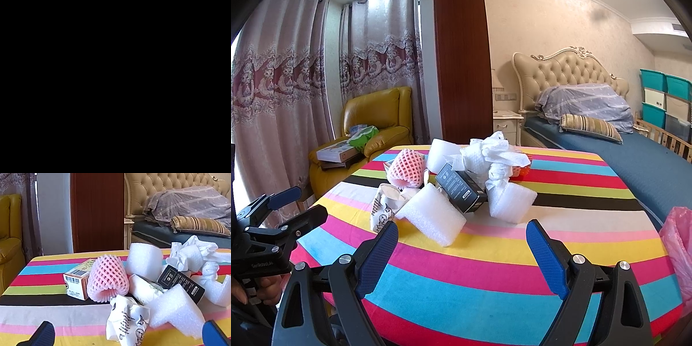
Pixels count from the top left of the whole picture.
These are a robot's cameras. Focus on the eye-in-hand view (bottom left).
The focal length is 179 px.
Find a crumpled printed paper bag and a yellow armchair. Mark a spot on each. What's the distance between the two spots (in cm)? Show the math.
Crumpled printed paper bag: pixel (128, 328), depth ≈ 23.0 cm
Yellow armchair: pixel (2, 255), depth ≈ 90.1 cm
Difference across the image ≈ 81.1 cm
Depth difference = 90.1 − 23.0 = 67.1 cm
Straight-line distance = √(difference across the image² + depth difference²) = √(81.1² + 67.1²) = 105.3 cm
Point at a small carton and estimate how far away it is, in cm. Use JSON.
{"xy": [77, 282], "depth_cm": 35.3}
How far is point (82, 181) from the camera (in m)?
0.75
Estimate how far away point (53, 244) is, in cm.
156.9
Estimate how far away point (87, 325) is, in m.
0.29
